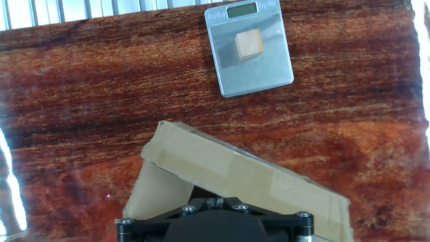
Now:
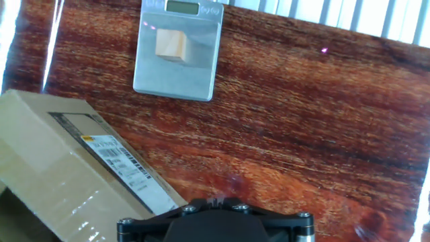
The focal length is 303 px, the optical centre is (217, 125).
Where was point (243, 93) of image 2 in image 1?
[317, 65]
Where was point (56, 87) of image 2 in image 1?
[150, 119]
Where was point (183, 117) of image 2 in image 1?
[271, 105]
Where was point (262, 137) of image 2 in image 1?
[347, 97]
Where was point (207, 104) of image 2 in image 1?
[289, 86]
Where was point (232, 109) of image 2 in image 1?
[313, 82]
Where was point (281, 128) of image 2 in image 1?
[361, 84]
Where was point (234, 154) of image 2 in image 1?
[328, 121]
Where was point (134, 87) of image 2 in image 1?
[223, 94]
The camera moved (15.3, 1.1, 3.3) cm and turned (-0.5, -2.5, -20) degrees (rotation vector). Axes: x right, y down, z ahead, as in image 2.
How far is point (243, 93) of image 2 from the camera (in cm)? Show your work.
Match in image 1: (317, 65)
Lens distortion: small
Without the rotation = (317, 65) rotated by (0.5, 2.5, 20) degrees = (347, 102)
Parallax in x = 347 − 243 = 104 px
Pixels from centre = 347 − 217 = 130 px
Depth = (focal length × move right − pixels from centre × move ahead) ÷ parallax = (303 × 15.3 − 130 × 3.3) ÷ 104 = (4635.9 − 429) ÷ 104 = 4206.9 ÷ 104 = 40.5 cm
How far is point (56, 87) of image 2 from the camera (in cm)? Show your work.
Match in image 1: (150, 119)
Lens distortion: small
Without the rotation = (150, 119) rotated by (0.5, 2.5, 20) degrees = (170, 96)
Parallax in x = 170 − 56 = 114 px
Pixels from centre = 170 − 217 = -47 px
Depth = (focal length × move right − pixels from centre × move ahead) ÷ parallax = (303 × 15.3 − (-47) × 3.3) ÷ 114 = (4635.9 − (-155.1)) ÷ 114 = 4791 ÷ 114 = 42.0 cm
